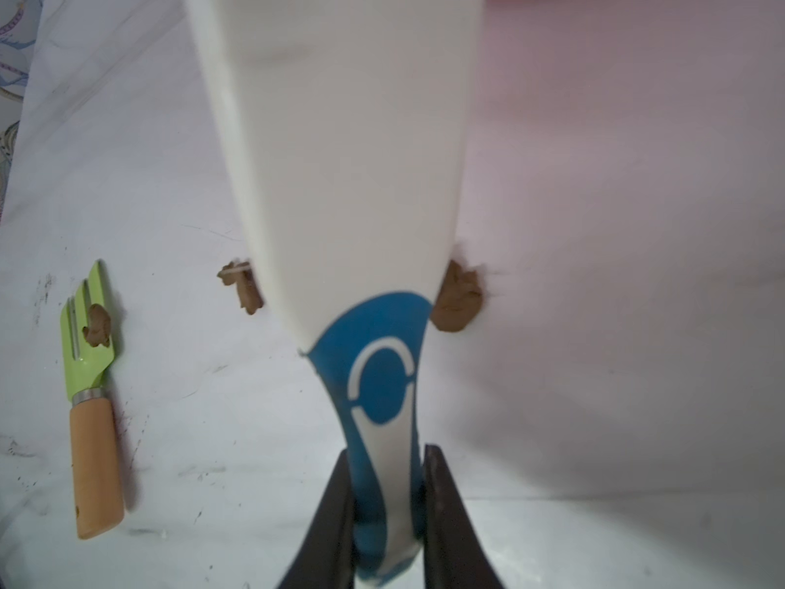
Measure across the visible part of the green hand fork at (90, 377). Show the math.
Actual size ≈ 17.8 cm
Opposite edges: (82, 281), (103, 532)
Size in pixels = sqrt((103 - 82)^2 + (532 - 281)^2) = 252 px
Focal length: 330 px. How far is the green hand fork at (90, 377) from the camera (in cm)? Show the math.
Depth = focal length * actual size / size in pixels = 330 * 17.8 / 252 = 23.3 cm
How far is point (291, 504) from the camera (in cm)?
16.0
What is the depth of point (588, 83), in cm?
11.4
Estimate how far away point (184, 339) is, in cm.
21.0
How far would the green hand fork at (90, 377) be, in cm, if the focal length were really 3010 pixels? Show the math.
Depth = focal length * actual size / size in pixels = 3010 * 17.8 / 252 = 212.6 cm
